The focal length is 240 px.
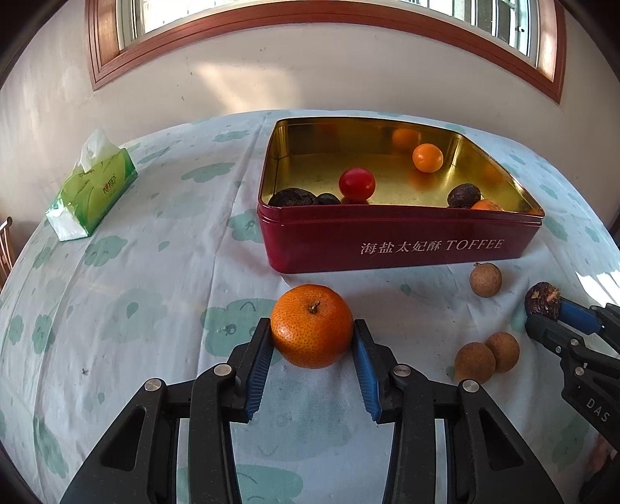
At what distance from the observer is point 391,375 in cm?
7.3

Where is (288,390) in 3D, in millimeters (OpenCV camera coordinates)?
(-12, 65, 108)

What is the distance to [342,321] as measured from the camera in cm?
10.3

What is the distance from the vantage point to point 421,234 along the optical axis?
0.439 ft

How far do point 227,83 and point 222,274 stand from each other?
1.859 feet

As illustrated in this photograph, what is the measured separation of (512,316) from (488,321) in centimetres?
2.8

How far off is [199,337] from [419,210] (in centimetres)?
14.5

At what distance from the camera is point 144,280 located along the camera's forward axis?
152 mm

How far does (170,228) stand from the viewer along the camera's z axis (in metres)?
0.19

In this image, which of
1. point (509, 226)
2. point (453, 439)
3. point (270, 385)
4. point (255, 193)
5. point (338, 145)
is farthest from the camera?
point (338, 145)

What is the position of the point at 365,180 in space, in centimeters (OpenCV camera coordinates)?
(4.6, -6.8, 18.8)

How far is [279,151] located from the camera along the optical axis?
0.25 m

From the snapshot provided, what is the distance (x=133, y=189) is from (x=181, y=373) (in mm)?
274

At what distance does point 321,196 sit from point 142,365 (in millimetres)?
171

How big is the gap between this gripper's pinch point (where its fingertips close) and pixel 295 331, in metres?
0.03

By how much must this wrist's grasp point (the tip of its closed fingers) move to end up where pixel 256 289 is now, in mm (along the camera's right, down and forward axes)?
(-34, -17, 17)

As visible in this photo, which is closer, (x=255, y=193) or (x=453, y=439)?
(x=453, y=439)

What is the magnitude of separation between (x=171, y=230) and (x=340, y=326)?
17.3cm

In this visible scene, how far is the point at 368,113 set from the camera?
0.41 m

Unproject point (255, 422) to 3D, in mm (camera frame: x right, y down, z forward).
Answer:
(-27, 79, 96)

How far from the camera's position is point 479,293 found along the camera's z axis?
13.2cm

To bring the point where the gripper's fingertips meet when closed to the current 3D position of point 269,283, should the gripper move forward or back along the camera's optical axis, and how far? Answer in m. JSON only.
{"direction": "forward", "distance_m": 0.020}

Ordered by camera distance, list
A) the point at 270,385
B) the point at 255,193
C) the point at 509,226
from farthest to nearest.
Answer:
the point at 255,193 → the point at 509,226 → the point at 270,385

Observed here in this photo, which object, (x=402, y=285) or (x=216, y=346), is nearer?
(x=216, y=346)

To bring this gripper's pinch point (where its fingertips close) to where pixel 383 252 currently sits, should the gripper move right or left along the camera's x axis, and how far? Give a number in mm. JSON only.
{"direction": "right", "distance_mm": 45}

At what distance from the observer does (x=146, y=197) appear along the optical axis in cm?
23.2

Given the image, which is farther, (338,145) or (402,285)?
(338,145)
